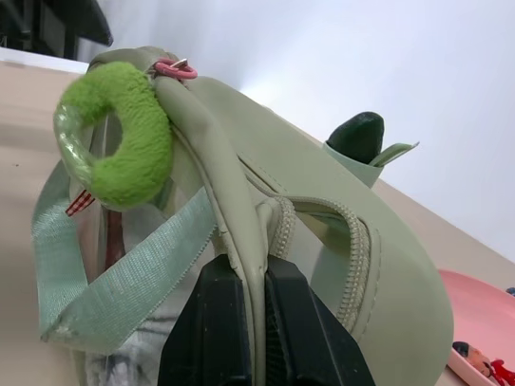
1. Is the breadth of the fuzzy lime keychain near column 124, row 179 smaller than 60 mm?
yes
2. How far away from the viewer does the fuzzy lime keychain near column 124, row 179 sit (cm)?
approximately 12.4 cm
